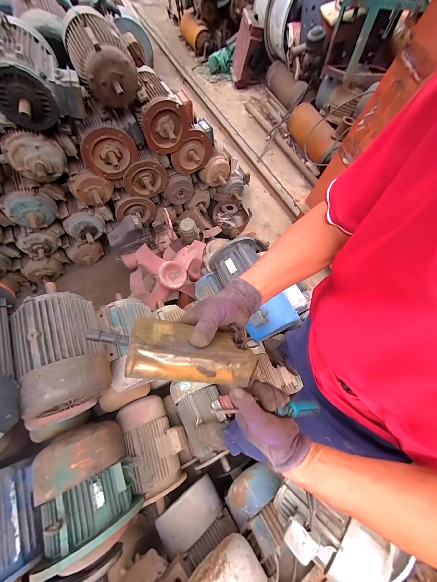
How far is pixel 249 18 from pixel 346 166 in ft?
5.306

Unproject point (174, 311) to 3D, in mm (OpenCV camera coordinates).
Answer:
(-254, 120, 1236)

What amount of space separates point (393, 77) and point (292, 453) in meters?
1.325

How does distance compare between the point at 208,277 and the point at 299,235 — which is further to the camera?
the point at 208,277

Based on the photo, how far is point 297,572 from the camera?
30.40 inches

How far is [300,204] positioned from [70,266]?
6.995 ft

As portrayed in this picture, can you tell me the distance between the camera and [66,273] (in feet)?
6.661

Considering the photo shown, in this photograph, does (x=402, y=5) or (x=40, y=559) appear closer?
(x=40, y=559)

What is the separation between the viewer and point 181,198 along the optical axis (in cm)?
186.1

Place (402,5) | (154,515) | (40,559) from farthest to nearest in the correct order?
(402,5), (154,515), (40,559)

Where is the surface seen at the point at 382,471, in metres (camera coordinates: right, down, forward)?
(0.214, 0.236, 0.281)

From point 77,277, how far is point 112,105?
1455mm

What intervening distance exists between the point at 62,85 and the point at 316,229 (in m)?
1.495

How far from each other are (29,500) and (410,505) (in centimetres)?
129.8

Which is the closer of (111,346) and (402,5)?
(111,346)

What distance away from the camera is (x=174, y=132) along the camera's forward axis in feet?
4.613

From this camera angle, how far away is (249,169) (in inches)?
85.02

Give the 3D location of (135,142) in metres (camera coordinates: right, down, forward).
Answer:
(-0.552, -0.987, 1.434)

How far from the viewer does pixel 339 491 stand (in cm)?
28.2

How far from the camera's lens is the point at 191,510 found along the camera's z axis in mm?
982

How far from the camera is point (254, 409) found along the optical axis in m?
0.314

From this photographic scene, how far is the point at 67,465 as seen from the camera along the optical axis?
790 millimetres

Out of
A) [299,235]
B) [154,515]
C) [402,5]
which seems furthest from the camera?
[402,5]
